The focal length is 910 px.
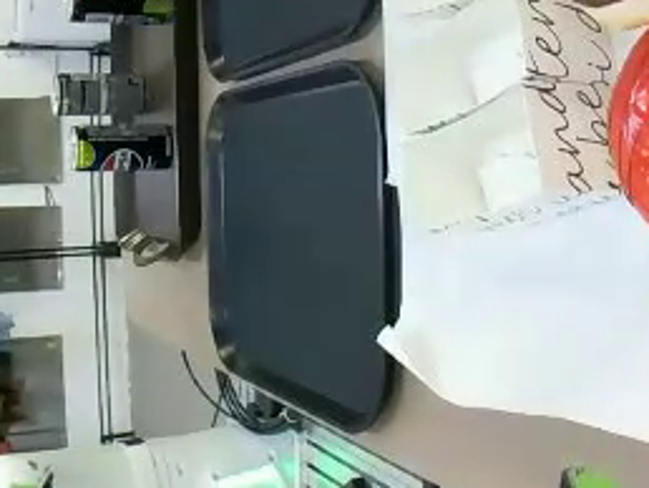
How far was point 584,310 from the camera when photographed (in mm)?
414

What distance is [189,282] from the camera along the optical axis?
980 mm

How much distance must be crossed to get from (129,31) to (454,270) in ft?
2.622

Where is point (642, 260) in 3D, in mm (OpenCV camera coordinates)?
(139, 7, 382)

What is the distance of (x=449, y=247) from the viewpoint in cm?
49.6

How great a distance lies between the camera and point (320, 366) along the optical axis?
2.311ft

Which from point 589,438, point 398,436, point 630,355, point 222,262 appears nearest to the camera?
point 630,355

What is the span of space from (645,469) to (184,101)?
2.189ft

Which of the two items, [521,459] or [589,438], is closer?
[589,438]

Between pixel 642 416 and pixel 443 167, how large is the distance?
0.586ft

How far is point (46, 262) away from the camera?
4239mm

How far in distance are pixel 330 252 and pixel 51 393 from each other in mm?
3933

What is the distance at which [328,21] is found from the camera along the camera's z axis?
26.19 inches

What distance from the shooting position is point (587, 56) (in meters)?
0.381

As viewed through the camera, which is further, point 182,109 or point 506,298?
point 182,109

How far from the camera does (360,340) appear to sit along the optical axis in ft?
2.119

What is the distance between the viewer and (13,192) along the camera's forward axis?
4.124m

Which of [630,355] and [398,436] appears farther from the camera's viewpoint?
[398,436]

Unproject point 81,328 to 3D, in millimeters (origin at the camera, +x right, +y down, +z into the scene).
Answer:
(-1186, 414, 4342)

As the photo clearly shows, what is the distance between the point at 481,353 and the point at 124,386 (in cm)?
417.6

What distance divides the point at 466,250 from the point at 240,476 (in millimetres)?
709

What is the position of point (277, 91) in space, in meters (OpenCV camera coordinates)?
(-0.038, -0.127, 0.751)

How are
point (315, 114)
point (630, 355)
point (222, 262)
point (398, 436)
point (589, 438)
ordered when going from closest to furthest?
point (630, 355), point (589, 438), point (398, 436), point (315, 114), point (222, 262)
